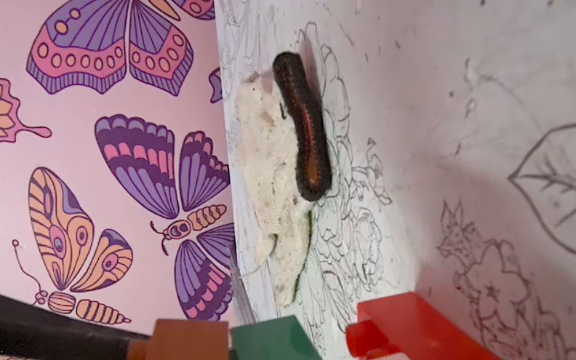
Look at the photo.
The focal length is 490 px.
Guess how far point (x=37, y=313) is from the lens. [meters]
0.141 meters
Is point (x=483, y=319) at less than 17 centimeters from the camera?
yes
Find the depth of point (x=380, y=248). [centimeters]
17.2 centimeters
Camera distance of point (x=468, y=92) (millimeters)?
113 millimeters
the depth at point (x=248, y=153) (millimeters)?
355 millimeters
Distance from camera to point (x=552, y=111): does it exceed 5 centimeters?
yes
